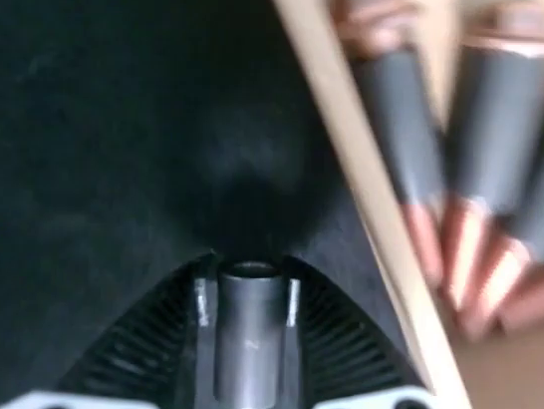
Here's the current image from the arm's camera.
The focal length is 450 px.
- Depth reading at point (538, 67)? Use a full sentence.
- The image puts point (538, 67) at a depth of 133mm.
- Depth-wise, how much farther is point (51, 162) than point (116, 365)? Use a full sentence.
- Depth-wise, point (51, 162) exceeds point (116, 365) by 57mm.
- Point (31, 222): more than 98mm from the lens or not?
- Yes
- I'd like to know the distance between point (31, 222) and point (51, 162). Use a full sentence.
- The straight-line distance between point (31, 222) and point (51, 162) is 23mm.
